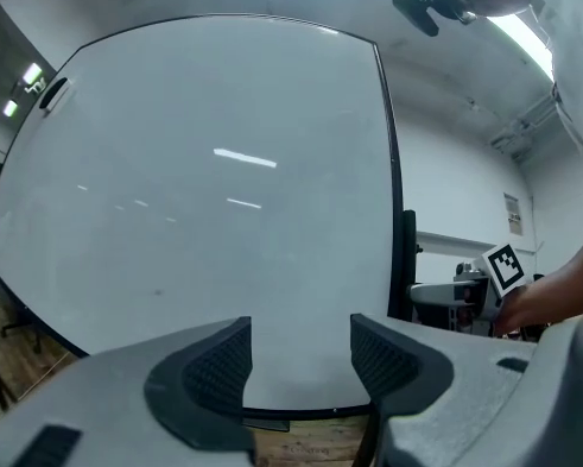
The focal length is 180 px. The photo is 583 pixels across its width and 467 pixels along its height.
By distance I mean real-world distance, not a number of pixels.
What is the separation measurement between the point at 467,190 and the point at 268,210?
2.519 meters

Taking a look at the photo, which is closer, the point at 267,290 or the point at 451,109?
the point at 267,290

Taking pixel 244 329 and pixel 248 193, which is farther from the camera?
pixel 248 193

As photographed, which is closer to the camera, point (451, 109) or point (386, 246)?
point (386, 246)

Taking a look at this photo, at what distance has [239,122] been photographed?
0.251m

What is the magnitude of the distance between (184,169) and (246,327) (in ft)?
0.799

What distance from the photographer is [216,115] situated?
0.818ft

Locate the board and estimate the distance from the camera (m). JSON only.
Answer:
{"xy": [203, 189], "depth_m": 0.230}

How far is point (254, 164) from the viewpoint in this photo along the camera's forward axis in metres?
0.243

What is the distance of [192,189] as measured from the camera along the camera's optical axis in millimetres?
228

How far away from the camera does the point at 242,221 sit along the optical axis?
0.230 metres

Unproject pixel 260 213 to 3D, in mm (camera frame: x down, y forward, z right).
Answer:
(-27, 234, -41)

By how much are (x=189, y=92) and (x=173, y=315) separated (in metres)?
0.368

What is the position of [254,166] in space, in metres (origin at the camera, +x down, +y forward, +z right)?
(-0.094, 0.243, -0.052)

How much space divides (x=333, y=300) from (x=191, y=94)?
41.2cm

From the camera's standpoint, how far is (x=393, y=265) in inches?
9.47

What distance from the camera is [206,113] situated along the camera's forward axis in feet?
0.814

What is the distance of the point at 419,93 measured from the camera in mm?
1536
